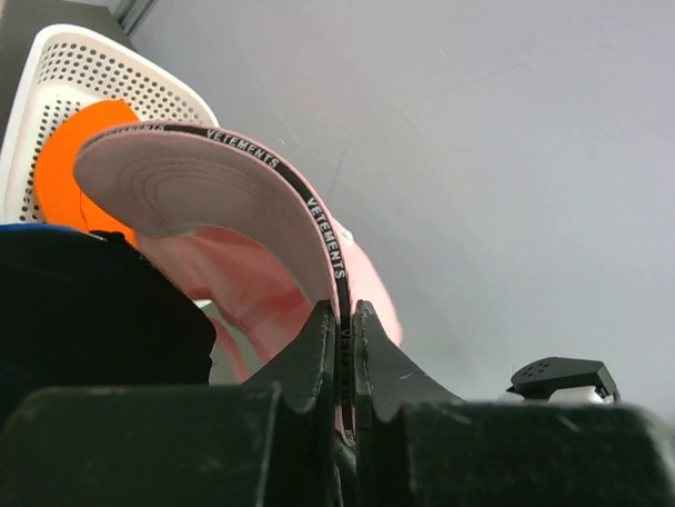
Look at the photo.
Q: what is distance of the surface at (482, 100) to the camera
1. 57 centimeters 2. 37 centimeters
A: 1
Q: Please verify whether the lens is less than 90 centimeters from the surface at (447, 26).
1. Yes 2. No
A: 1
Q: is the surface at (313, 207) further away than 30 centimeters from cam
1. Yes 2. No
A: 2
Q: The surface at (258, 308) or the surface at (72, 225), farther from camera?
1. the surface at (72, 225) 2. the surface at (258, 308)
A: 1
